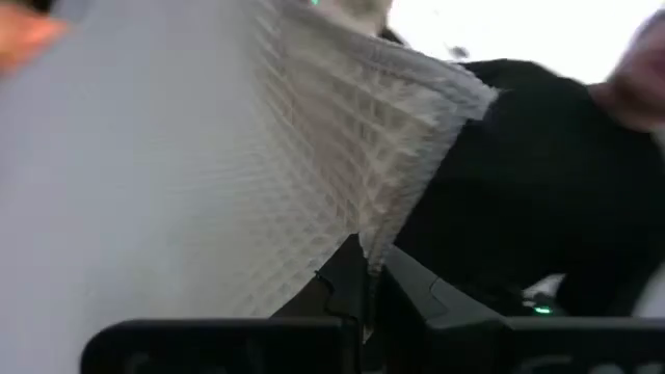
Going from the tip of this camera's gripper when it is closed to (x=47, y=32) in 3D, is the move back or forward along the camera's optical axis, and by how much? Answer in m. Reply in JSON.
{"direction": "forward", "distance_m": 0.303}

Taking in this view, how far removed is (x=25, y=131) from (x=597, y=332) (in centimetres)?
47.3

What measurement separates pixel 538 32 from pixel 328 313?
1402 millimetres

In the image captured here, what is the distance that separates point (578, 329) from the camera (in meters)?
0.035

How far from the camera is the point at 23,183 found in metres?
0.319

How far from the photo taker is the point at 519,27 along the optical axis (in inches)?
45.71

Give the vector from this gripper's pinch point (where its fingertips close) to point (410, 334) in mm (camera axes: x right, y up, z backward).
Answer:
(4, -8, 46)

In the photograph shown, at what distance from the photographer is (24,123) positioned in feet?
1.146

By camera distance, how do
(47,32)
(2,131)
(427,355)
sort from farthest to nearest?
(47,32), (2,131), (427,355)

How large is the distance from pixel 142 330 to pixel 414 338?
1.81 inches

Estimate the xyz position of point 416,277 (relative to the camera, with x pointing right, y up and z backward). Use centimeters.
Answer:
(1.8, -1.9, -7.4)

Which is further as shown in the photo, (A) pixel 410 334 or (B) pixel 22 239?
(B) pixel 22 239

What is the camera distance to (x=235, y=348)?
35mm

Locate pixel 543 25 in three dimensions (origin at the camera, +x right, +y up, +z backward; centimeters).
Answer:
(71.1, 56.4, -113.5)

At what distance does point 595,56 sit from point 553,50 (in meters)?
0.123

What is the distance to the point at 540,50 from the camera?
1.130 m

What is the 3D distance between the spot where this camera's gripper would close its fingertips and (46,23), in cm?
53.3

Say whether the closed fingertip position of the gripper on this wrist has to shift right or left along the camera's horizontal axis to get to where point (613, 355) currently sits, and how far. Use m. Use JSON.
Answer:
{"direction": "right", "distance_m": 0.020}

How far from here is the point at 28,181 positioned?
0.320 m

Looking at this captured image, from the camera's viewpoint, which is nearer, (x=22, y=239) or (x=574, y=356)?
(x=574, y=356)

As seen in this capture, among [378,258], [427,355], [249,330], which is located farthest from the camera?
[378,258]

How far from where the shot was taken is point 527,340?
0.035m

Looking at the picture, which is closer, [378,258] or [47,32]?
[378,258]

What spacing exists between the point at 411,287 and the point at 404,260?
15mm

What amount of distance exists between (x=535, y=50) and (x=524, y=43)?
47 millimetres

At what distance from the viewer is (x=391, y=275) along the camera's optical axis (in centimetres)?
7.6

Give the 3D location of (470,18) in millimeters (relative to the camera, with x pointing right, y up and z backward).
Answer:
(492, 629, -1217)
